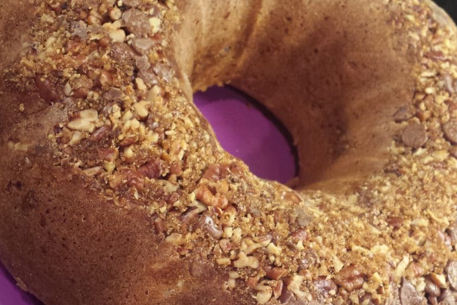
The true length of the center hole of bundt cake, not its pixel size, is 4.9cm.
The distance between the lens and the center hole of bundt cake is 37.1cm.
